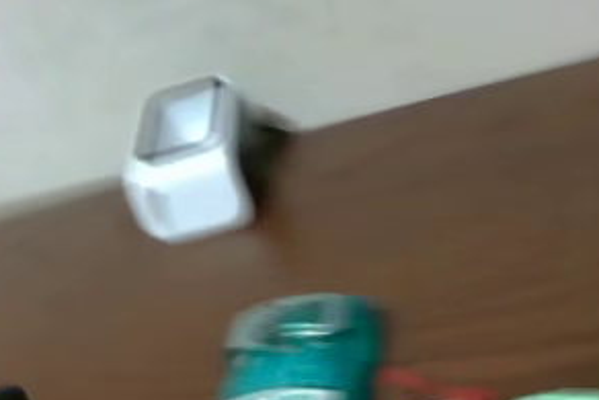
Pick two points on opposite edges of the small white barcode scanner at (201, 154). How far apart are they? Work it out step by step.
True size ≈ 13.7 cm
Endpoints: (166, 241), (231, 84)
Size in pixels = √((231 − 166)² + (241 − 84)²) = 170 px
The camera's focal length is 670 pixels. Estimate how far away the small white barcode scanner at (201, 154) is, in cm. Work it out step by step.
Depth = focal length × true size / size in pixels = 670 × 13.7 / 170 = 54.0 cm
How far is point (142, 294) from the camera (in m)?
0.478
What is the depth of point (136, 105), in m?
0.641
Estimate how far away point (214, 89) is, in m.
0.546
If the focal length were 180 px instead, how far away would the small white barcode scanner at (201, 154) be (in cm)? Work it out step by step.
Depth = focal length × true size / size in pixels = 180 × 13.7 / 170 = 14.5 cm
